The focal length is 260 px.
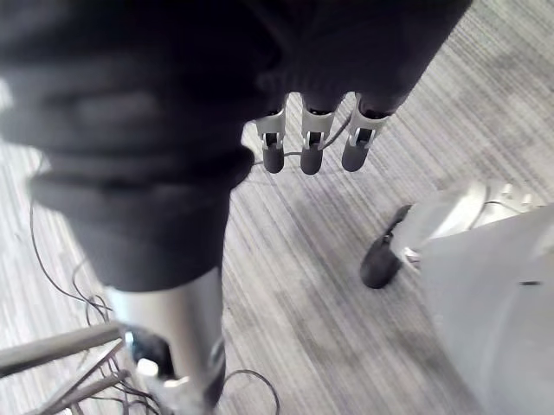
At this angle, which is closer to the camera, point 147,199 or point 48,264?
point 147,199

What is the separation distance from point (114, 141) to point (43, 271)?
47.90 inches

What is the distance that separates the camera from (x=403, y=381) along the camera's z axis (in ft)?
1.70

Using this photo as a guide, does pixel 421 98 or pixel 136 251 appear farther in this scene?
pixel 421 98

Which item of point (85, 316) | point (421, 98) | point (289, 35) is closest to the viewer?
point (289, 35)

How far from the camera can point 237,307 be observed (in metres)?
0.65

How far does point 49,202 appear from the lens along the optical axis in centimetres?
6.5

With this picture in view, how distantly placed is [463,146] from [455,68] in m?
0.16

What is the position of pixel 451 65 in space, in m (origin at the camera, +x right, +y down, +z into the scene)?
(0.368, -0.309, 0.527)

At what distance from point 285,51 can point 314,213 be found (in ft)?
1.78

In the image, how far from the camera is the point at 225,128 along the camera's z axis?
6.4cm

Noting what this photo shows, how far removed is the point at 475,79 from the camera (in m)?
0.51

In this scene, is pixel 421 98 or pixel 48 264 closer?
pixel 421 98

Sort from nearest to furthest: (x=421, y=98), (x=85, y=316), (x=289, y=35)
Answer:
(x=289, y=35)
(x=421, y=98)
(x=85, y=316)

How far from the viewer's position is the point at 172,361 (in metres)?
0.09

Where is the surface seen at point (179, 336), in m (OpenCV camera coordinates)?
(-0.031, 0.040, 0.089)

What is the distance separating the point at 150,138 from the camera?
0.06 m

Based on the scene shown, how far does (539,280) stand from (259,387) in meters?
0.61

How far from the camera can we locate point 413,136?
54.5 cm

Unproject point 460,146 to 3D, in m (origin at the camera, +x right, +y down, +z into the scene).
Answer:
(0.376, -0.140, 0.514)

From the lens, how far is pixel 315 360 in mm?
577

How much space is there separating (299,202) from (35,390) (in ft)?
4.01

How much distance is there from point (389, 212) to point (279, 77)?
54.1 cm
